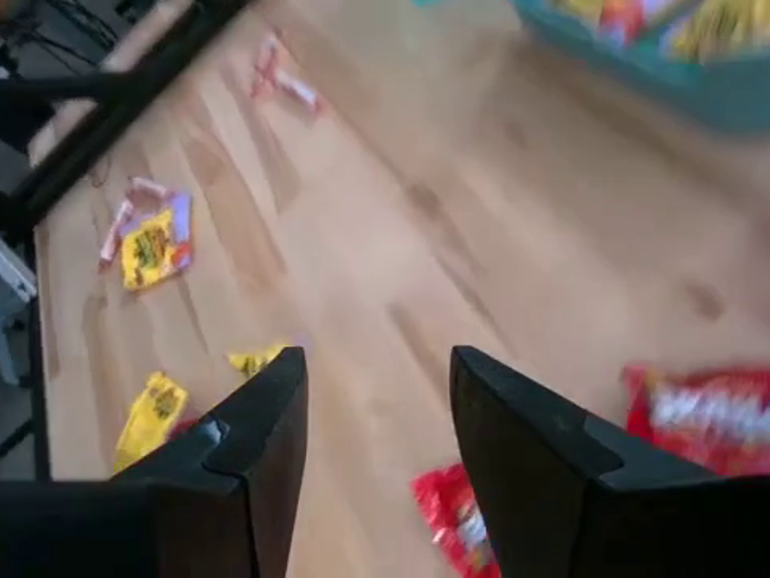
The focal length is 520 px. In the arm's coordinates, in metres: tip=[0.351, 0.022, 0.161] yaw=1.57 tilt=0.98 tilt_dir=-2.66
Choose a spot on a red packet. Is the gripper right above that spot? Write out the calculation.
Red packet: at (749, 419)
Going straight down, the gripper lands at: (579, 468)
Gap right in the picture ≈ 0.066 m
Gap up in the picture ≈ 0.012 m
Picture right, in the arm's axes = (cos(yaw), sin(yaw)) = (cos(1.57), sin(1.57)) = (0.001, 1.000)
Picture up, in the arm's axes = (-sin(yaw), cos(yaw)) = (-1.000, 0.001)
Move = gap right × picture right + gap up × picture up = 0.066 × (0.001, 1.000) + 0.012 × (-1.000, 0.001) = (-0.012, 0.066) m
New position = tip + move = (0.351, 0.022) + (-0.012, 0.066) = (0.339, 0.088) m
Length of the move = √((-0.012)² + 0.066²) = 0.067 m
Lined up (within 0.02 m)? 0.067 ≥ 0.02, so no
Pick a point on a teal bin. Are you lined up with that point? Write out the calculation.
Teal bin: at (759, 90)
Going straight down, the gripper lands at: (579, 468)
Gap right in the picture ≈ 0.104 m
Gap up in the picture ≈ 0.132 m
Picture right, in the arm's axes = (cos(yaw), sin(yaw)) = (cos(1.57), sin(1.57)) = (0.001, 1.000)
Picture up, in the arm's axes = (-sin(yaw), cos(yaw)) = (-1.000, 0.001)
Move = gap right × picture right + gap up × picture up = 0.104 × (0.001, 1.000) + 0.132 × (-1.000, 0.001) = (-0.132, 0.104) m
New position = tip + move = (0.351, 0.022) + (-0.132, 0.104) = (0.219, 0.126) m
Length of the move = √((-0.132)² + 0.104²) = 0.168 m
Lined up (within 0.02 m)? 0.168 ≥ 0.02, so no
